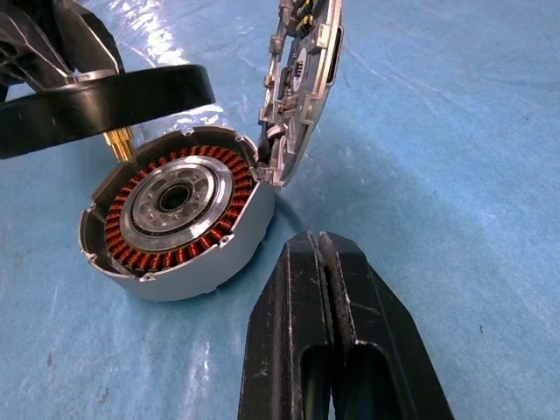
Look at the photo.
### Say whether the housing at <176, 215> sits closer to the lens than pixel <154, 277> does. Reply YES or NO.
NO

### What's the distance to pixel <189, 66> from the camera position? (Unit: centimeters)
The z-distance from the camera to pixel <189, 66> is 12 cm.

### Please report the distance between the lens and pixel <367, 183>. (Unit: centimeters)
Pixel <367, 183> sits 18 cm from the camera.

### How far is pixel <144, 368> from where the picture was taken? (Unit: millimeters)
Relative to the camera, pixel <144, 368> sits at a depth of 158 mm.

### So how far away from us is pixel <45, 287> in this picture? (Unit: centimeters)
Measured from the camera, pixel <45, 287> is 20 cm away.

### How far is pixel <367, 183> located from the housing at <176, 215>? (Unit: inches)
Pixel <367, 183> and the housing at <176, 215> are 4 in apart.

